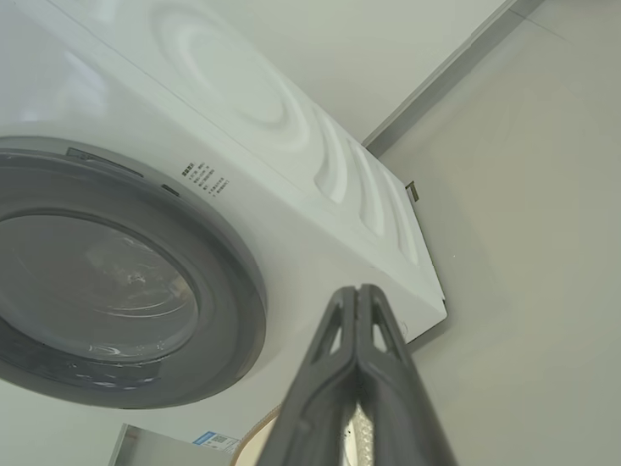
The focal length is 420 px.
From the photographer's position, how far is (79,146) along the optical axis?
43.9 centimetres

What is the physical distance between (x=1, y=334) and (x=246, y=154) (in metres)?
0.412

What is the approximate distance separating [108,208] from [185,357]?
0.251m

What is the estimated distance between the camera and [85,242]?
1.660ft

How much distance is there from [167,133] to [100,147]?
0.069 meters

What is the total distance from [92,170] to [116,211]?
0.157ft

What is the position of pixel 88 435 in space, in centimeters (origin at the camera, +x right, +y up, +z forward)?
(-60.7, -55.7, 120.2)

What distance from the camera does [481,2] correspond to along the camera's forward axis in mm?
925

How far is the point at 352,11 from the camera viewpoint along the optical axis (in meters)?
0.954

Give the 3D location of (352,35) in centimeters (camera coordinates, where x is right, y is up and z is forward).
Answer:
(9.7, 45.8, 98.3)

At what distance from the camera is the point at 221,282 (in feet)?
1.667

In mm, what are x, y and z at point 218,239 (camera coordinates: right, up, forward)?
(-98, -8, 468)

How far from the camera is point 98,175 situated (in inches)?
16.74

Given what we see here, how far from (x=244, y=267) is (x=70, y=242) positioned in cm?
19.5

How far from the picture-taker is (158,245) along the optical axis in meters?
0.484

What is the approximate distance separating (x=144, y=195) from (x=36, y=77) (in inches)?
5.42

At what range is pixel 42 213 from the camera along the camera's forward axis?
472 millimetres

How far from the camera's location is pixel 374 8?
94.8 cm
